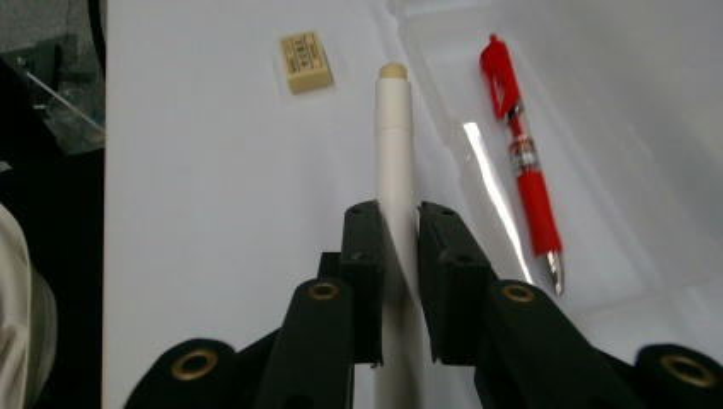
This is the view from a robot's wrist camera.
Would a hand coming straight in from the left edge of the frame pass the white pen at pixel <393, 144>'s horizontal position before reaching the red pen at pixel <519, 157>'s?
a: yes b: no
Answer: a
Which way does the white pen at pixel <393, 144> slide in the picture if it's pulled away from the red pen at pixel <519, 157>, left or right?
a: left b: right
Answer: a
